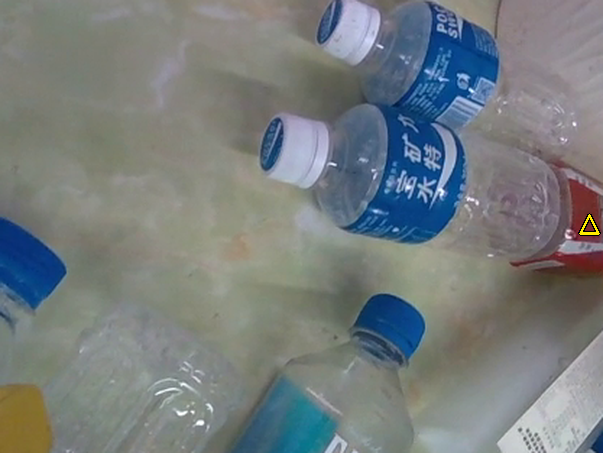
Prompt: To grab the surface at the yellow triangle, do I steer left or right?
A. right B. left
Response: A

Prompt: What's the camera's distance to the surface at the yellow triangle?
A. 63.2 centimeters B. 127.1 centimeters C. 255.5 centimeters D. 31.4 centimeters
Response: D

